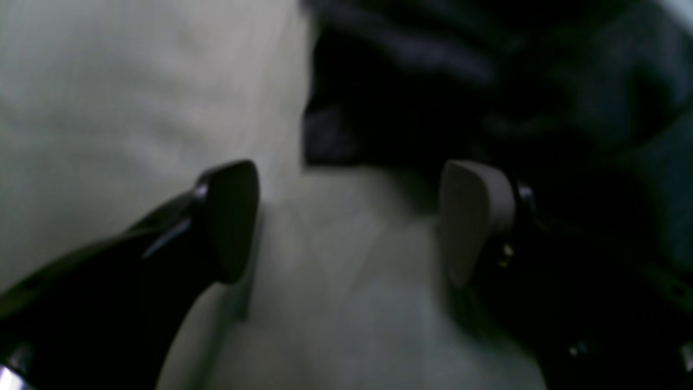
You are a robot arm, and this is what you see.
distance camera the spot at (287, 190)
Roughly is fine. About 5 in.
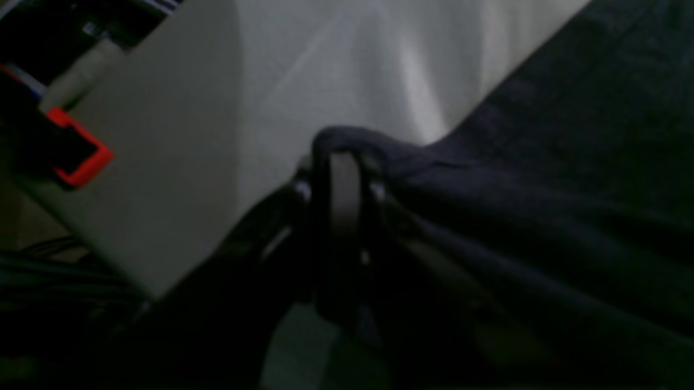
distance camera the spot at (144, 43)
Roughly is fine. About 9 in.
